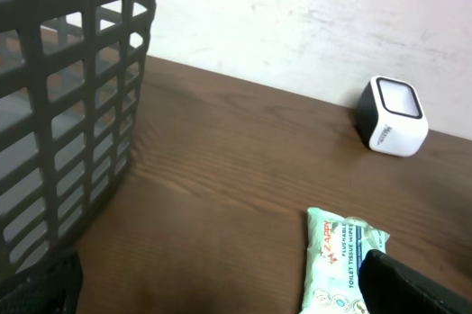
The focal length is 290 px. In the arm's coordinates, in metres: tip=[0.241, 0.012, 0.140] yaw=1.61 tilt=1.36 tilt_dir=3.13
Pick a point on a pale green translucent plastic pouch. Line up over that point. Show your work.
Pale green translucent plastic pouch: at (344, 237)
Going straight down, the gripper lands: below the image
Gap right in the image ~ 0.149 m
Gap up in the image ~ 0.120 m
Image right, in the arm's axes = (cos(yaw), sin(yaw)) = (cos(1.61), sin(1.61)) = (-0.039, 0.999)
Image up, in the arm's axes = (-sin(yaw), cos(yaw)) = (-0.999, -0.039)
Move = gap right * image right + gap up * image up = 0.149 * (-0.039, 0.999) + 0.120 * (-0.999, -0.039) = (-0.126, 0.144) m
Goal = tip + move = (0.241, 0.012) + (-0.126, 0.144) = (0.115, 0.156) m
Length of the move = sqrt((-0.126)**2 + 0.144**2) = 0.191 m
Lined up already (within 0.02 m)? 0.191 >= 0.02, so no
